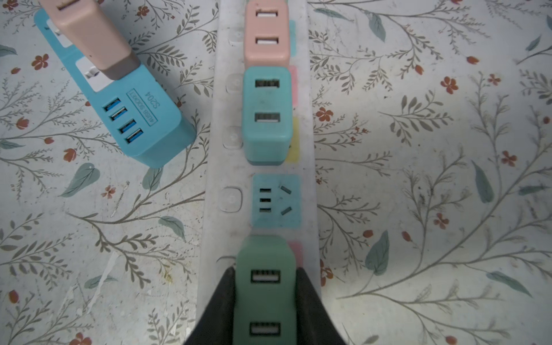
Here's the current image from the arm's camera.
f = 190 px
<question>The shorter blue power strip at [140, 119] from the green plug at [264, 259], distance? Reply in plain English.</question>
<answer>Just about 13.1 cm.</answer>
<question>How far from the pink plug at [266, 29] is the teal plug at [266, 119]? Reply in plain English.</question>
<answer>Roughly 5.0 cm in a straight line.</answer>
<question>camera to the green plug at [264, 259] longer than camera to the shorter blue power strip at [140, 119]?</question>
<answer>no</answer>
